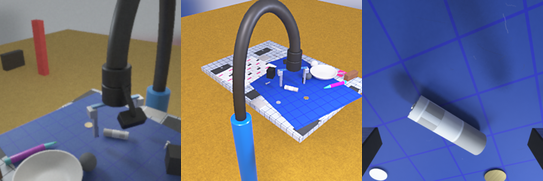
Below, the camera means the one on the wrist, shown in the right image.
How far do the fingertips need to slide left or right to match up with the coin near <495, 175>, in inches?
1.9 in to the right
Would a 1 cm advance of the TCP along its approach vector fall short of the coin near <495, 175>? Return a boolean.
true
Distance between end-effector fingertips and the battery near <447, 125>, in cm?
1.3 cm
